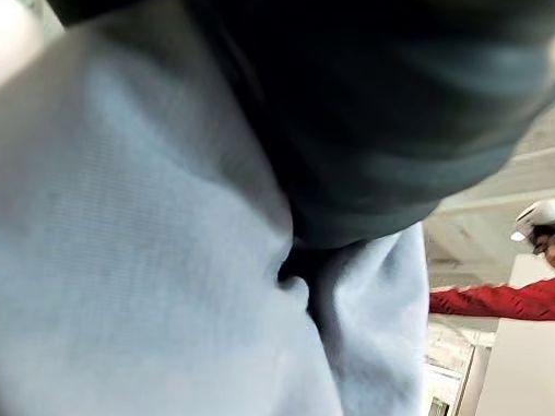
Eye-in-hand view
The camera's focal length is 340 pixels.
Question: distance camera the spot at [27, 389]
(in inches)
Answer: Approx. 1.9 inches.

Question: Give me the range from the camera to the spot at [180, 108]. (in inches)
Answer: Approx. 2.6 inches.

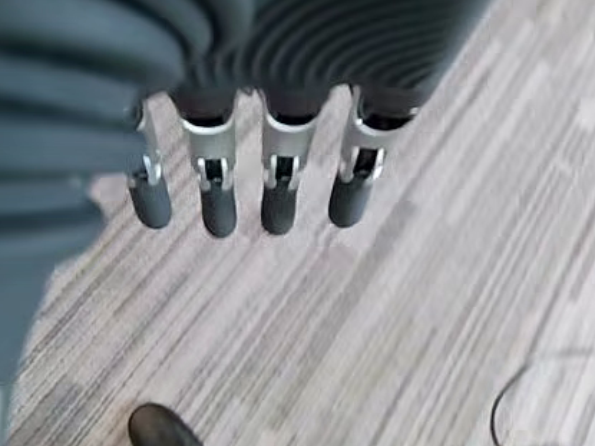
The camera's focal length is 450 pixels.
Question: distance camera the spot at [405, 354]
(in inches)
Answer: Approx. 26.6 inches.

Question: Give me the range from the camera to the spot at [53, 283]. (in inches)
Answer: Approx. 22.9 inches.

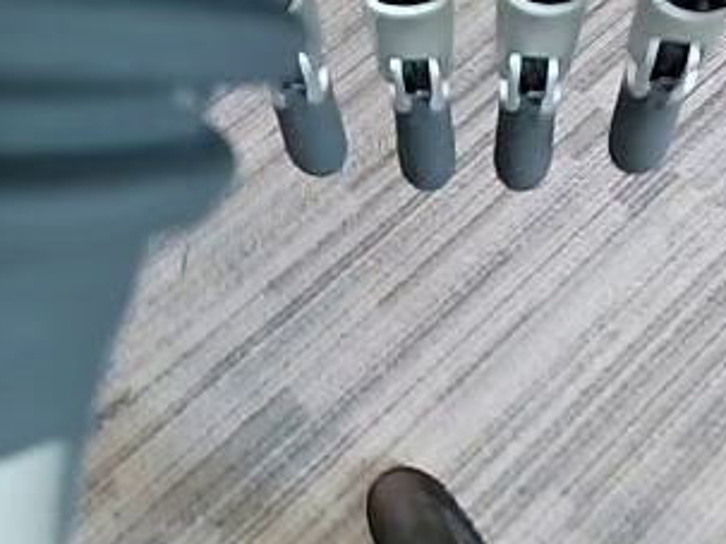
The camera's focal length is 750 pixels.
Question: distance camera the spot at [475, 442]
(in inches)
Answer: Approx. 23.3 inches.

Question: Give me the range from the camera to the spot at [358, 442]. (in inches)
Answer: Approx. 23.6 inches.

